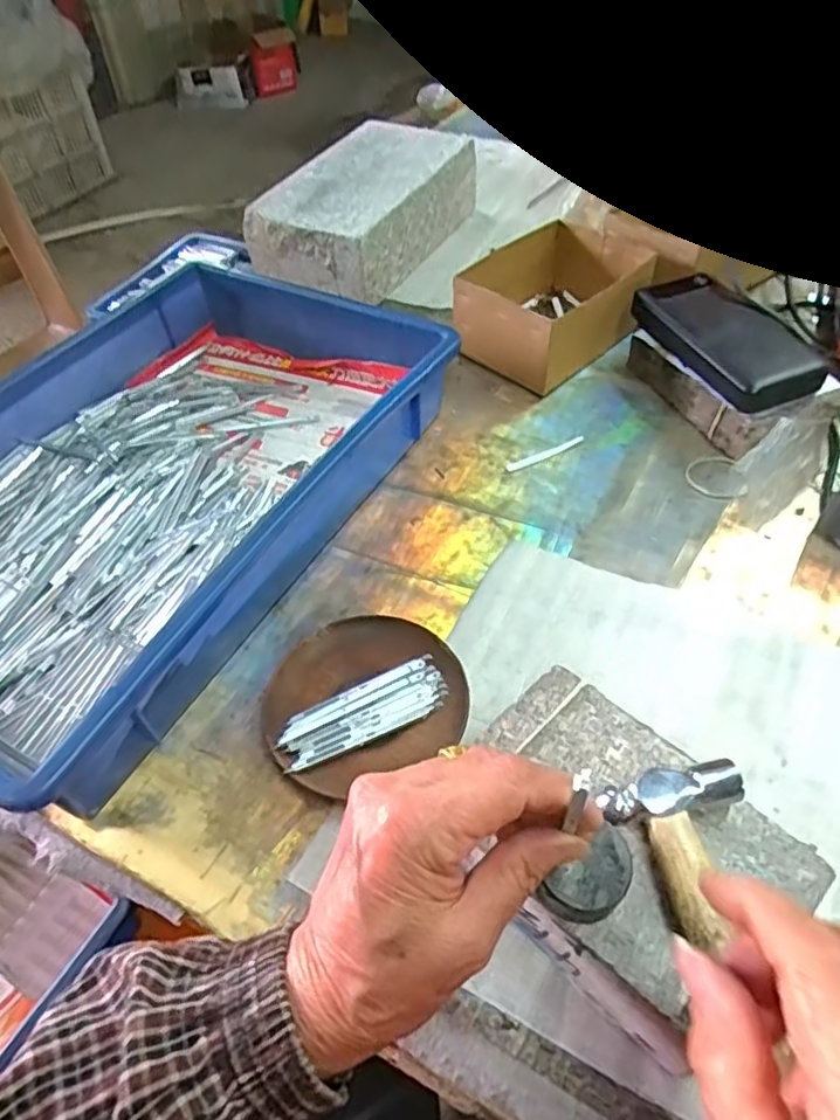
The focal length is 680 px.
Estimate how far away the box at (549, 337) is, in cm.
61.5
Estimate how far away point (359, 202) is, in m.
0.692
